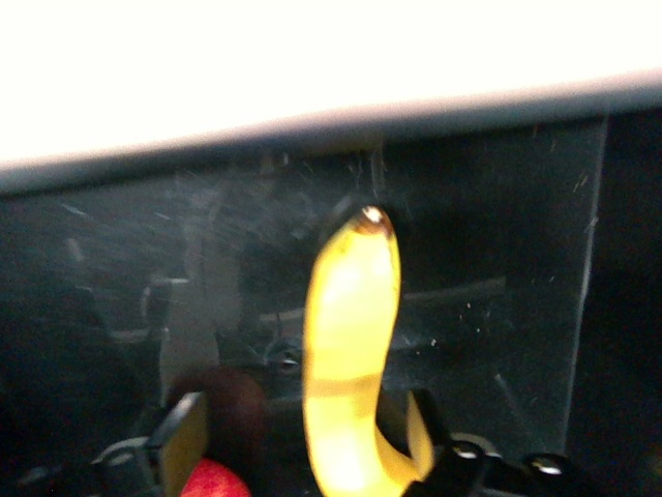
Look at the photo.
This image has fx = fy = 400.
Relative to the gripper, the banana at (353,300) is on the right.
